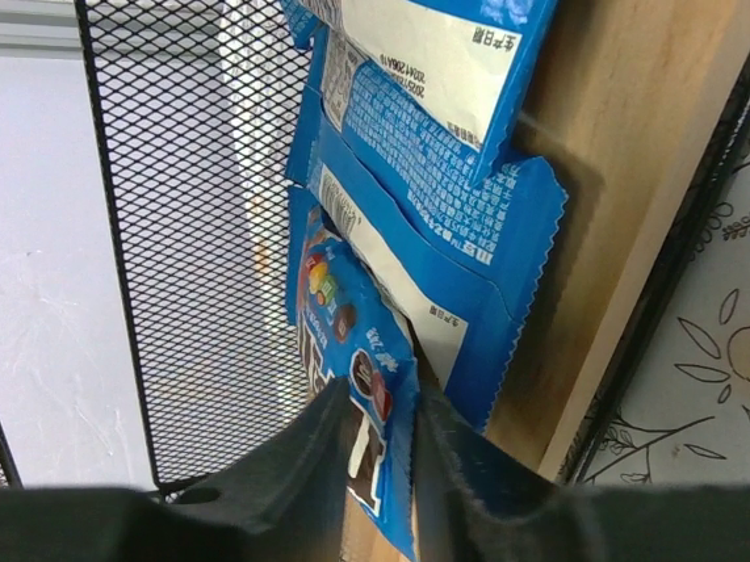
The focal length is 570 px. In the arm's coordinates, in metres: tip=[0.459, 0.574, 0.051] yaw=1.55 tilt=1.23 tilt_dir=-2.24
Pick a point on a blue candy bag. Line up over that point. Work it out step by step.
Blue candy bag: pixel (452, 46)
Where the gripper would land: (503, 369)
Offset right in the image ~ 0.029 m (measured parallel to the ground, though from here the point appears left of the landing spot)
Offset up in the image ~ 0.078 m
Image right, in the arm's axes = (cos(yaw), sin(yaw)) = (cos(1.55), sin(1.55)) = (0.021, 1.000)
Image up, in the arm's axes = (-sin(yaw), cos(yaw)) = (-1.000, 0.021)
Move = offset right * image right + offset up * image up = 0.029 * (0.021, 1.000) + 0.078 * (-1.000, 0.021) = (-0.077, 0.031) m
Target = tip + move = (0.459, 0.574) + (-0.077, 0.031) = (0.382, 0.605) m
Distance to move = sqrt((-0.077)**2 + 0.031**2) = 0.083 m
Lined up already (within 0.02 m)? 0.083 >= 0.02, so no
